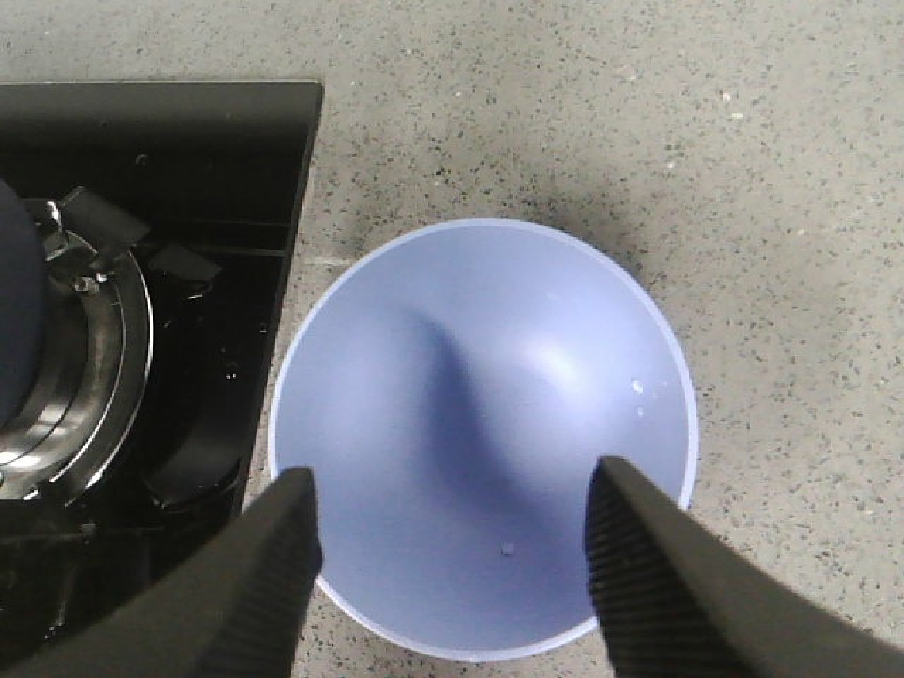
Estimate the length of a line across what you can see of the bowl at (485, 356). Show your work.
Actual span ≈ 14.5 cm
Edge pixels: (345, 609), (611, 261)
Span in the image = √((611 − 345)² + (609 − 261)²) = 438 px
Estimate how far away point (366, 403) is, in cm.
29.1
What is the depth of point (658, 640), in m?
0.085
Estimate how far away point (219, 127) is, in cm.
37.8
